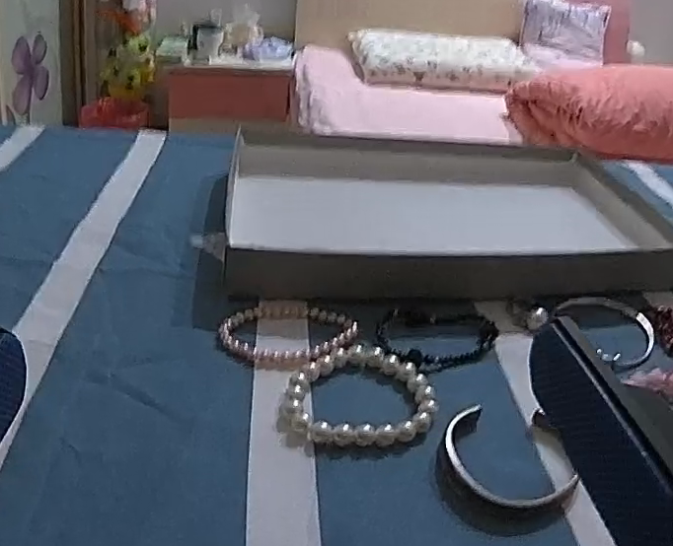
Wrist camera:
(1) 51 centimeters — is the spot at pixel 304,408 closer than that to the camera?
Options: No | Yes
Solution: Yes
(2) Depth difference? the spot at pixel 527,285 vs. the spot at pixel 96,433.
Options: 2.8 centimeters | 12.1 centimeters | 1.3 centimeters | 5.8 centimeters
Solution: 12.1 centimeters
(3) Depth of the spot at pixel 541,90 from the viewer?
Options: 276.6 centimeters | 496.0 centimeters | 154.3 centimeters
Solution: 154.3 centimeters
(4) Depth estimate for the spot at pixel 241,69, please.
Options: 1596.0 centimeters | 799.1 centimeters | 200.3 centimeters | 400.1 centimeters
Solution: 200.3 centimeters
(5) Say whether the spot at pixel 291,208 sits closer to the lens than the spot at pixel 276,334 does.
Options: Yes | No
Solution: No
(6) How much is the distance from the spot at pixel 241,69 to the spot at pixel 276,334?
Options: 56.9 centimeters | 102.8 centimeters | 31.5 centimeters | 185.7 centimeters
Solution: 185.7 centimeters
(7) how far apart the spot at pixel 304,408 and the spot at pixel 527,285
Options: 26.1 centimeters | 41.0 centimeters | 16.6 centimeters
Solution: 16.6 centimeters
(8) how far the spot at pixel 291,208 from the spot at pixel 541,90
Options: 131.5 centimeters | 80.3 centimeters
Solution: 131.5 centimeters
